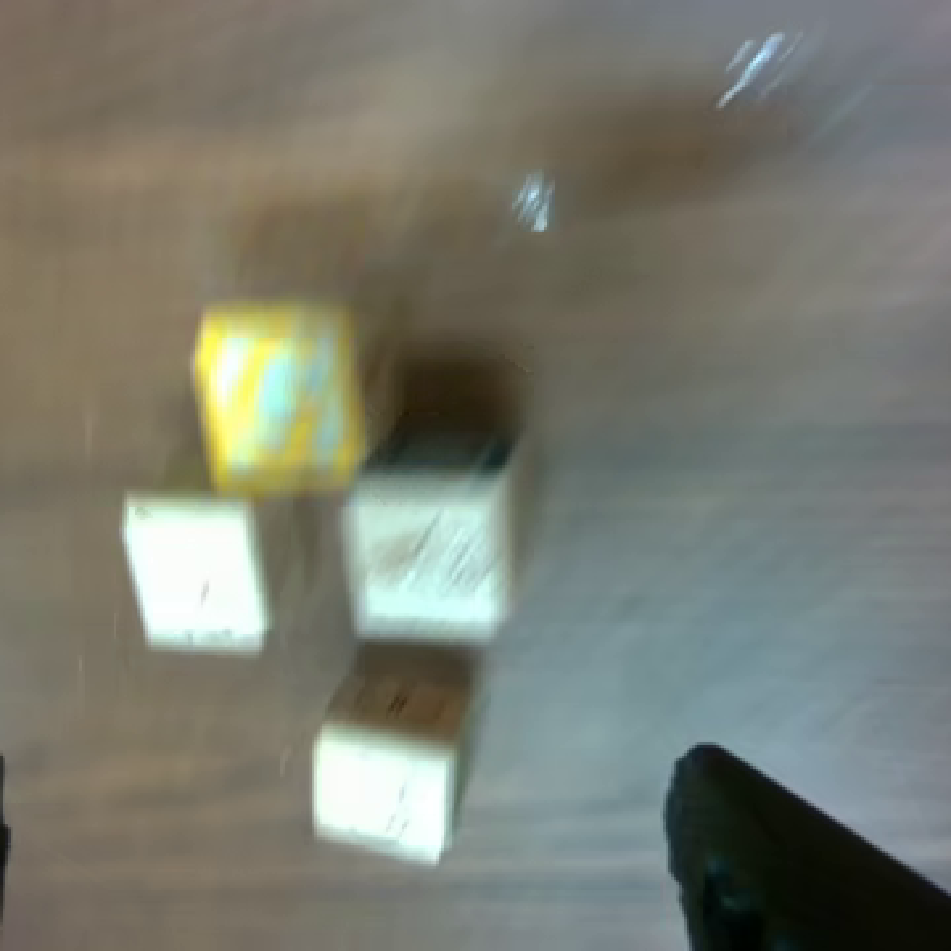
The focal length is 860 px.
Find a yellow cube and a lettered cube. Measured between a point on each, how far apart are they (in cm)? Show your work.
Yellow cube: at (278, 347), depth ≈ 15.9 cm
Lettered cube: at (392, 738), depth ≈ 19.3 cm
Offset across the image ≈ 8.6 cm
Depth offset = 19.3 - 15.9 = 3.4 cm
Total distance = √(offset across the image² + depth offset²) = √(8.6² + 3.4²) = 9.2 cm
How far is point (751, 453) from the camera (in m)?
0.17
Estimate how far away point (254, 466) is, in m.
0.17
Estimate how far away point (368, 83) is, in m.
0.17
